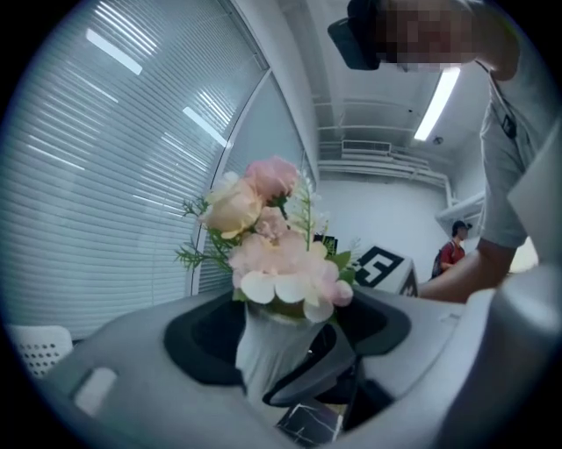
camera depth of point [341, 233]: 241cm
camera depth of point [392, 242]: 209cm
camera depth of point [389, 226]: 216cm
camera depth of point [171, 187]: 38cm
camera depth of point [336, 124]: 194cm
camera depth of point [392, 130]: 174cm
